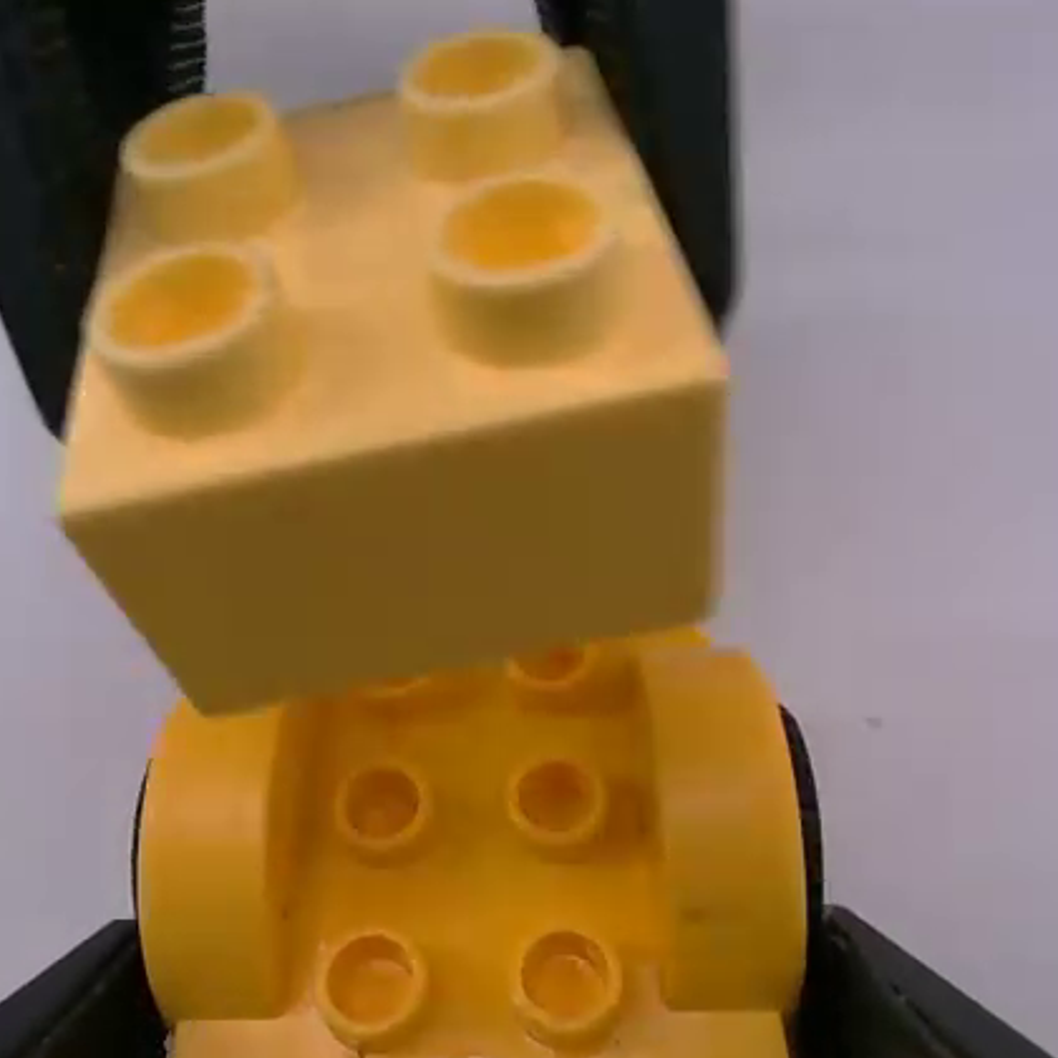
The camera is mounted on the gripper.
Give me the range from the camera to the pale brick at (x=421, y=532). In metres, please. 0.049 metres
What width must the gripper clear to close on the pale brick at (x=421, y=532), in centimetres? 3.1 centimetres
